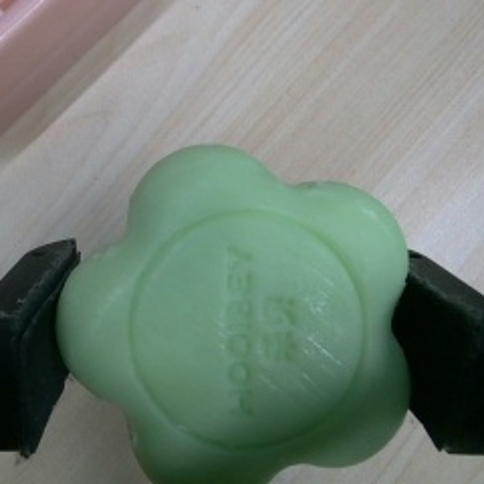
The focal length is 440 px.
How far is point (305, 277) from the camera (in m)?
0.069
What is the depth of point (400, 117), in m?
0.159
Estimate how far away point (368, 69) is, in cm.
16.1
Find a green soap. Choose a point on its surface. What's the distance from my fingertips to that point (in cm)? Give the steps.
Where the fingertips would meet: at (219, 271), depth ≈ 11.4 cm
Green soap: at (224, 315), depth ≈ 6.9 cm
Ahead = object depth - fingertip depth = 6.9 - 11.4 = -4.5 cm
Right of the fingertips ≈ -0.3 cm
Down from the fingertips ≈ 0.4 cm
Total distance = √(ahead² + right² + down²) = √((-4.5)² + (-0.3)² + 0.4²) = 4.5 cm
